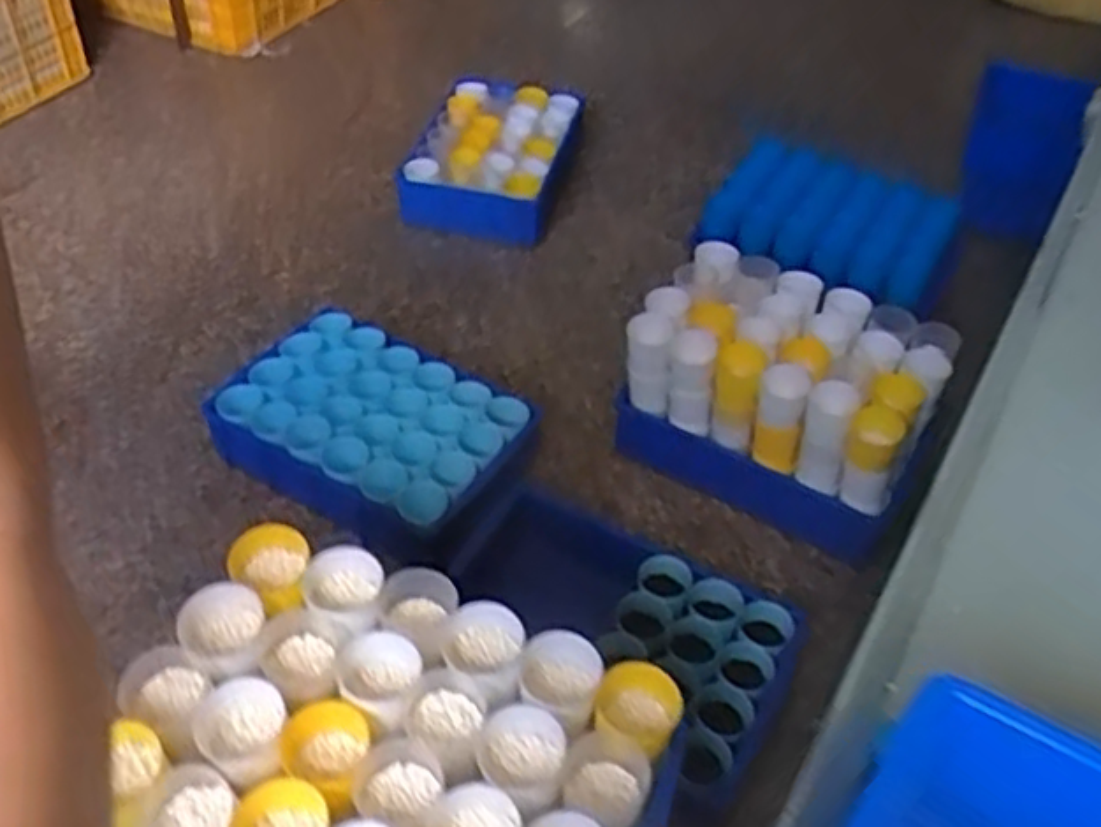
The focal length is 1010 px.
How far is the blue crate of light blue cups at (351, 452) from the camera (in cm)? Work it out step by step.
Endpoints: (251, 359), (491, 502)
Real span ≈ 38.9 cm
Apparent span = √((491 - 251)² + (502 - 359)²) = 279 px
Depth = focal length · real span / apparent span = 1010 · 38.9 / 279 = 140.8 cm
